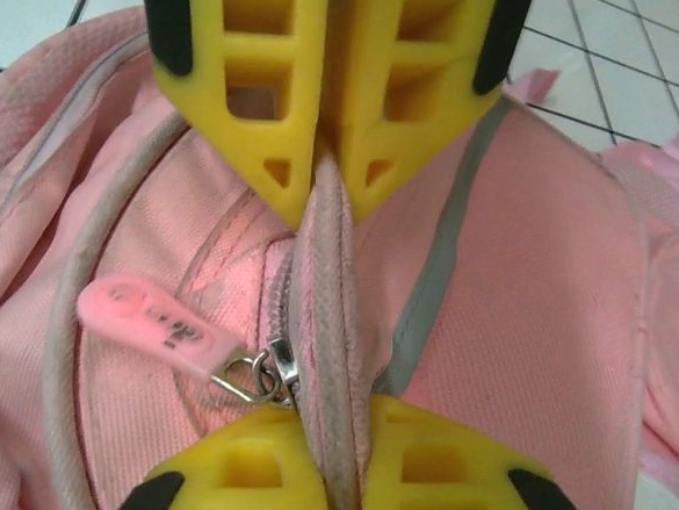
Q1. Determine whether the surface at (383, 245) or the surface at (368, 36) is closer to the camera.
A1. The surface at (368, 36).

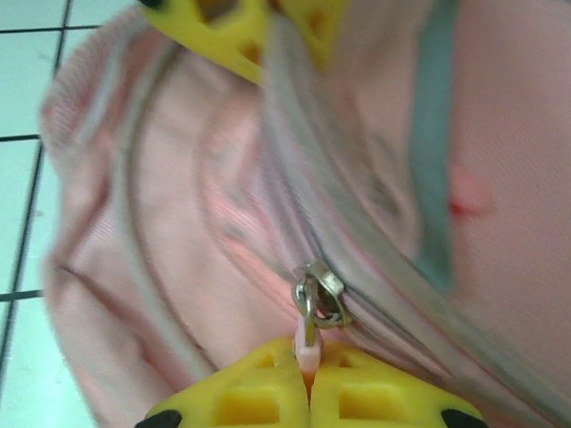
Q2. Determine whether the surface at (115, 341) or the surface at (19, 426) is closer to the camera.
A2. The surface at (115, 341).

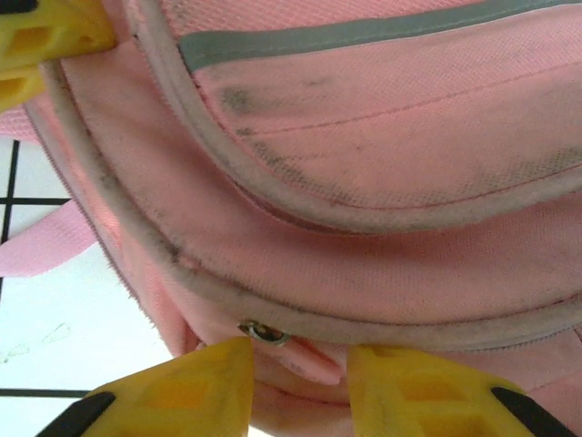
Q3. Determine whether the surface at (284, 315) or the surface at (27, 313) is closer to the camera.
A3. The surface at (284, 315).

